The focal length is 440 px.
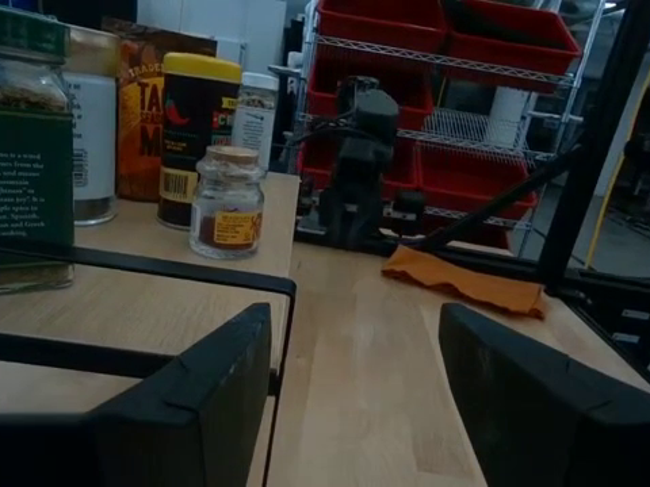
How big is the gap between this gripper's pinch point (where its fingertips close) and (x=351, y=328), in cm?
40.2

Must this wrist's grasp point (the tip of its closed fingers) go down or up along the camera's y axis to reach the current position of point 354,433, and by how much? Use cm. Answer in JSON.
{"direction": "down", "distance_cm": 12.9}

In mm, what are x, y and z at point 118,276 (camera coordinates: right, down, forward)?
(-100, 16, 209)

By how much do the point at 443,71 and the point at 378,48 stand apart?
13.04 inches

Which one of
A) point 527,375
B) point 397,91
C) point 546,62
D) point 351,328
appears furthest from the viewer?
point 397,91

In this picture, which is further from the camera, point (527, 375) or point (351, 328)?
point (351, 328)

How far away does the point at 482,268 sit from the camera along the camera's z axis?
0.758 meters

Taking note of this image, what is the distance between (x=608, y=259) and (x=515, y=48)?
2.326 metres

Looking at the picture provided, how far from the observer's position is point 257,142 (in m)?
0.472

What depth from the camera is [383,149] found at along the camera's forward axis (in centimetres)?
56.3

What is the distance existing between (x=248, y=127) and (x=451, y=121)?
201.9 centimetres

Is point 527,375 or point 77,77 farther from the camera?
point 77,77

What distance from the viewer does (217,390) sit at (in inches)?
2.52

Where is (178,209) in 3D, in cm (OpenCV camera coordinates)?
(-9.4, -2.2, 28.0)

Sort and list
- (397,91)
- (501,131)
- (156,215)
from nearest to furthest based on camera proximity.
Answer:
1. (156,215)
2. (397,91)
3. (501,131)

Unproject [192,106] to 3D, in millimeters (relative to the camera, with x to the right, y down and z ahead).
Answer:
(-78, -81, 258)

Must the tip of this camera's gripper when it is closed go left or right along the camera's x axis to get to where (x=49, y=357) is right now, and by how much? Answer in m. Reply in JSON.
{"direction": "left", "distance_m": 0.108}

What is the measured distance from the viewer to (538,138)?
2744mm

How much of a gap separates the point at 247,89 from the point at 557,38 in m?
1.940

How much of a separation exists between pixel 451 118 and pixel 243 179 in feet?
7.317

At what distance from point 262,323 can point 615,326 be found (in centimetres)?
86.3

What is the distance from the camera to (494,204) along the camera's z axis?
732 millimetres

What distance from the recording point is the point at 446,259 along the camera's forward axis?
2.497 feet

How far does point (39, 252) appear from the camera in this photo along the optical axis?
0.179m

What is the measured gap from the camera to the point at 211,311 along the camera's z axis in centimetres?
19.3

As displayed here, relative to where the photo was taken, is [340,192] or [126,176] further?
[340,192]

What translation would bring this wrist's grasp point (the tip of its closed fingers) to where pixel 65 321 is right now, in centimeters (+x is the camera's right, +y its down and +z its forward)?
(-10.8, 1.0, 5.6)
